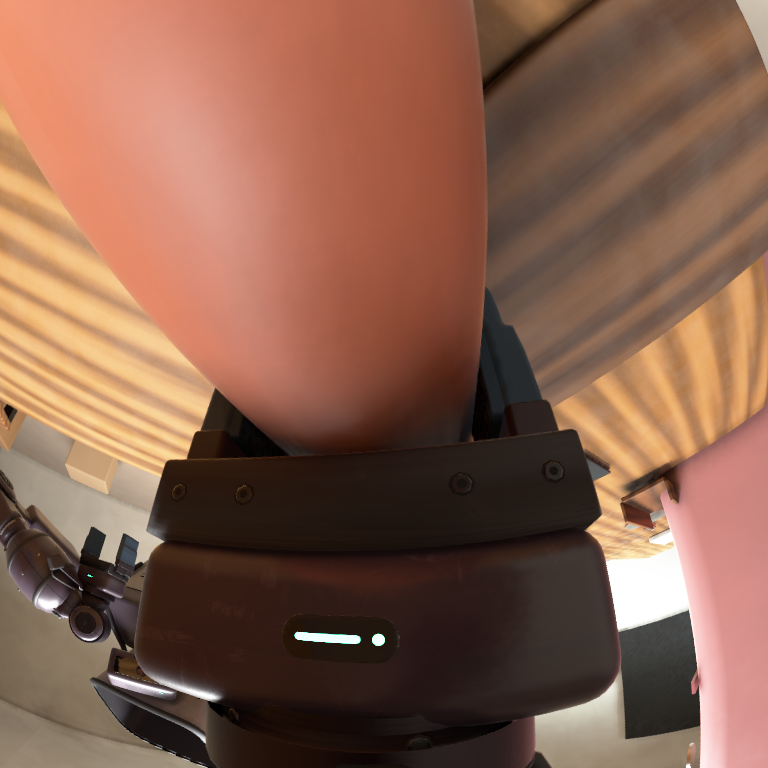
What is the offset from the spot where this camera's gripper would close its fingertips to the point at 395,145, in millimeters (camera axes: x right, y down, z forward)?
(5, -7, -100)

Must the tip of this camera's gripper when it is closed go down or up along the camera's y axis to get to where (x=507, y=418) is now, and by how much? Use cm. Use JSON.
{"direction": "down", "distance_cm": 2.5}

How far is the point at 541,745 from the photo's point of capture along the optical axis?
1.650 metres

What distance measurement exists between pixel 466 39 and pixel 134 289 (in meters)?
0.054

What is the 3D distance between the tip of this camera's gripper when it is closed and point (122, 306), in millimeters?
231

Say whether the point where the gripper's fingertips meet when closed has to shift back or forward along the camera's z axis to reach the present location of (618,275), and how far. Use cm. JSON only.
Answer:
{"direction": "forward", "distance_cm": 6.4}

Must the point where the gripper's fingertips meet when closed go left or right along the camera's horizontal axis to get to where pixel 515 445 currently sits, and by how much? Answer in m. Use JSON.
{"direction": "right", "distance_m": 0.029}

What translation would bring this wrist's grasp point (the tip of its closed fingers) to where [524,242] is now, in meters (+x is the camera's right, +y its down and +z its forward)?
(0.085, -0.064, 0.053)

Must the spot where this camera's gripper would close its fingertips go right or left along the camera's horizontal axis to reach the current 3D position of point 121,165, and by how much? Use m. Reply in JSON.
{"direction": "left", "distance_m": 0.021}

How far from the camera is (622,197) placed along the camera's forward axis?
15.3cm

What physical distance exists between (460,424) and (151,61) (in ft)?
0.287

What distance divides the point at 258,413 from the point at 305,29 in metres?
0.058

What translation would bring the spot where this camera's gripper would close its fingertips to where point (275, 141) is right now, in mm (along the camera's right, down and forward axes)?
(-6, -4, -105)

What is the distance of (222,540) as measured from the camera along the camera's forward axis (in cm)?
6.0

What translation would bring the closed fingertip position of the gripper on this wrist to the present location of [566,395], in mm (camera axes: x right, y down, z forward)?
(169, 28, 162)

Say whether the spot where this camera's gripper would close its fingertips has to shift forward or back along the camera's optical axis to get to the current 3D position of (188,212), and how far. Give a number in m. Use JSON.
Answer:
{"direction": "back", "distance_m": 0.102}

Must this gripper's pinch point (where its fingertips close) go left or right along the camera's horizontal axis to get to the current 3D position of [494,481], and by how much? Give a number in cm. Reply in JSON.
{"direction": "right", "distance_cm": 2.4}

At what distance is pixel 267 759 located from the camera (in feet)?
0.091

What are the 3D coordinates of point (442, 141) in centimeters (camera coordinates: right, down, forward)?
(0.7, -2.7, 3.3)

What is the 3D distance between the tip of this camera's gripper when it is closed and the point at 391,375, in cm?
7.8
